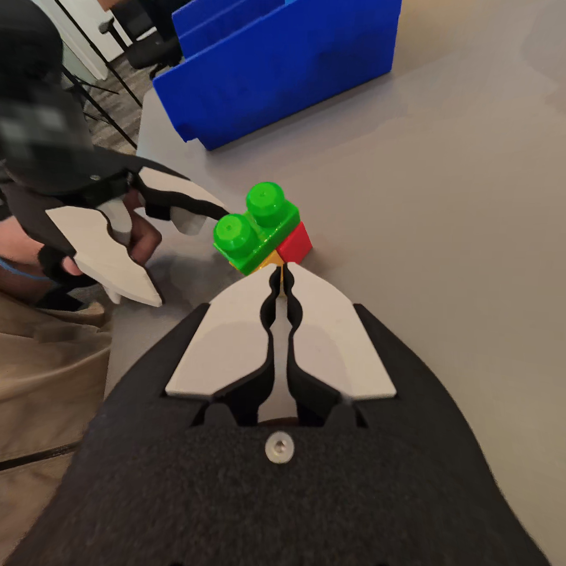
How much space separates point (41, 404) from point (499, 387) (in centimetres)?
38.5

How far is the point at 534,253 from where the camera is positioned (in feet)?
0.541

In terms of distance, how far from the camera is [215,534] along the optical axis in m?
0.039

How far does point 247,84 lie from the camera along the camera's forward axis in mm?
285

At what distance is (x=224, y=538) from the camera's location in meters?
0.038

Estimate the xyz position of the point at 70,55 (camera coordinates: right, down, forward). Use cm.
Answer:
(-294.7, -314.7, 329.0)

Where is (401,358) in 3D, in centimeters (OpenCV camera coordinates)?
(3.6, 2.3, 7.3)

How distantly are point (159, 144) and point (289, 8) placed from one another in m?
0.298

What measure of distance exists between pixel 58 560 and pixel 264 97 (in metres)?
0.384

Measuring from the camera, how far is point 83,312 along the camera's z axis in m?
0.348

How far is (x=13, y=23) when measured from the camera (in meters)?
0.117

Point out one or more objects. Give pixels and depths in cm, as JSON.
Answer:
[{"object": "green block", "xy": [257, 226], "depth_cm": 17.5}, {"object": "red block", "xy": [295, 245], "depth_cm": 20.1}, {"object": "blue bin", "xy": [275, 70], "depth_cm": 27.6}]

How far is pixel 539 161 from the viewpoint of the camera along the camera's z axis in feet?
0.624

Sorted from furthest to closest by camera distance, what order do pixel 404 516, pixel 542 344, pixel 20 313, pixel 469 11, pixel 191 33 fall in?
1. pixel 191 33
2. pixel 469 11
3. pixel 20 313
4. pixel 542 344
5. pixel 404 516

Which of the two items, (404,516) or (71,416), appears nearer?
(404,516)

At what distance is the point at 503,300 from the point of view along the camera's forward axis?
0.159m

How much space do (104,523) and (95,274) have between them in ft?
0.468

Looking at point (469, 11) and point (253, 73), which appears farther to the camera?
point (469, 11)
